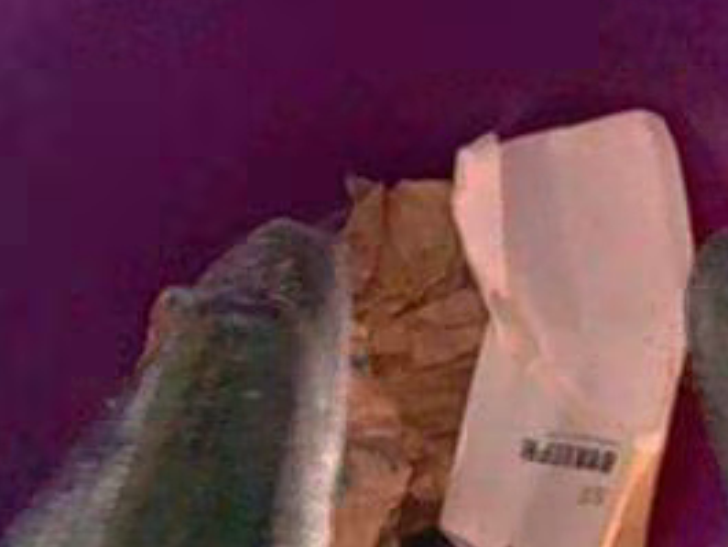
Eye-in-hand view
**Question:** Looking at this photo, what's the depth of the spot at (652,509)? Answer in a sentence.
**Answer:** From where the picture was taken, the spot at (652,509) is about 35.9 centimetres away.

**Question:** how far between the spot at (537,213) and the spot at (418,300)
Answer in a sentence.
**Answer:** The segment joining the spot at (537,213) and the spot at (418,300) has a length of 6.3 centimetres.

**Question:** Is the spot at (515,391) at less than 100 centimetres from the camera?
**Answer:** Yes.

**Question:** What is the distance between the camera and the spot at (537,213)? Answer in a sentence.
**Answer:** In camera coordinates, the spot at (537,213) has a depth of 41.6 centimetres.

